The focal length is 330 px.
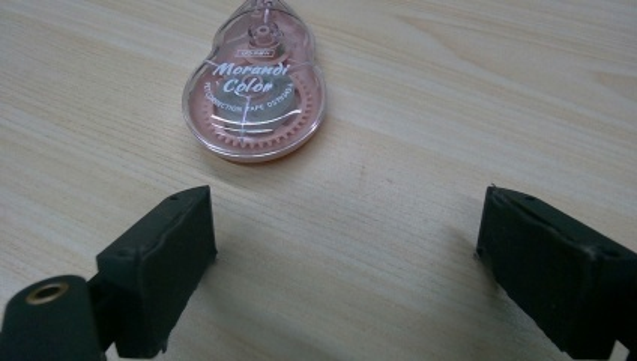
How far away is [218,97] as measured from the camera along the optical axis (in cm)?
11.1

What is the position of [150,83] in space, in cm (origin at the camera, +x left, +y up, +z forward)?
(7.0, 4.0, 13.6)

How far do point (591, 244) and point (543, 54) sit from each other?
0.122 m

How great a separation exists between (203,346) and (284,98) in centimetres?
8.0

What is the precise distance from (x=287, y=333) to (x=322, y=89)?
0.276ft

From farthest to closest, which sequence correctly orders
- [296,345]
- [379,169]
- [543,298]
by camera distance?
[379,169]
[296,345]
[543,298]

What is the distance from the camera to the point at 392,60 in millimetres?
143

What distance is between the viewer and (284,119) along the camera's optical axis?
0.373ft

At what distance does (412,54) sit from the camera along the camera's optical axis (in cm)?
14.5

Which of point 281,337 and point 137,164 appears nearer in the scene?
point 281,337

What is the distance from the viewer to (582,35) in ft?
0.500

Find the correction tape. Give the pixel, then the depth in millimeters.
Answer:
(253,91), 111 millimeters

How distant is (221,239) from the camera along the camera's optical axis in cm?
10.5

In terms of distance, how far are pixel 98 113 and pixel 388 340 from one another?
0.134m

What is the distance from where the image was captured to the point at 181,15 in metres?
0.156

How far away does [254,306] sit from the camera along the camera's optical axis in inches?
3.77

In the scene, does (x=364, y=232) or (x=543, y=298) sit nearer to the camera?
(x=543, y=298)

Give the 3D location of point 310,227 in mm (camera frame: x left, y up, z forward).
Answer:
(3, -16, 107)
